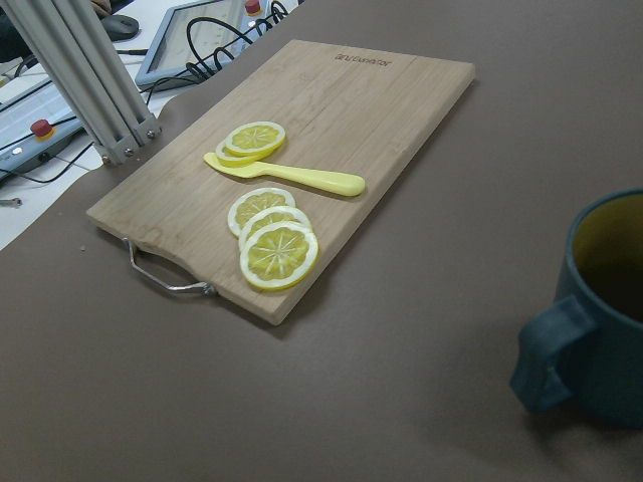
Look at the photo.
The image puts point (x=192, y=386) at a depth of 12.3in.
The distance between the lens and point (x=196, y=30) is 35.1in.
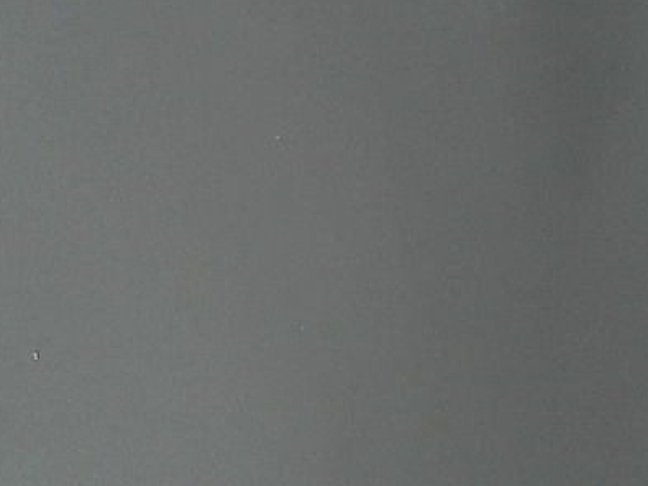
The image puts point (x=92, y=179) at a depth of 15.0in.
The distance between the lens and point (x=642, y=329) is 15.0in.
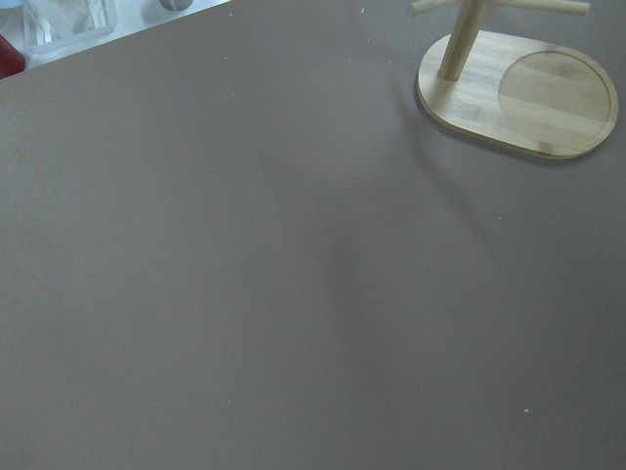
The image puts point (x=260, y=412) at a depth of 17.1in.
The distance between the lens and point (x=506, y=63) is 20.1in.
